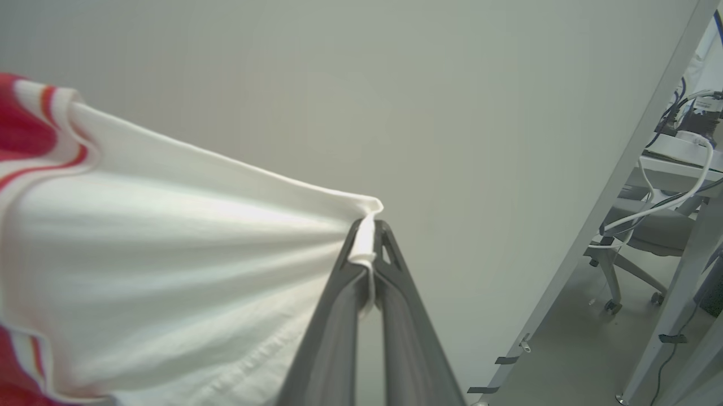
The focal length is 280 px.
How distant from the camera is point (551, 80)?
0.952 feet

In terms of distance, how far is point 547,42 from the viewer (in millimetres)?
279

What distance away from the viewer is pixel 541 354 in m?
1.03

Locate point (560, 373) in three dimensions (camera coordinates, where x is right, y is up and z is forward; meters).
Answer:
(0.711, -0.613, 0.957)

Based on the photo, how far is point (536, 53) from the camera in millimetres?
283

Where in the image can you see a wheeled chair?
[637, 231]

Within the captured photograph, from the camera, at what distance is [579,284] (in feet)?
4.74

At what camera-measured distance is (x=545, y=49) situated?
0.28m

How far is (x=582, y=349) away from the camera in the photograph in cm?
106.6

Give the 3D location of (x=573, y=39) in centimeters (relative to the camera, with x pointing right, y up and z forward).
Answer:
(21.9, 16.8, 27.6)

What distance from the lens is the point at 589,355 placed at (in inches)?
41.10

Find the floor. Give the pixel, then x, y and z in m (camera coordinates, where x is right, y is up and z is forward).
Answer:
(564, 339), at (0.835, -0.567, 1.109)
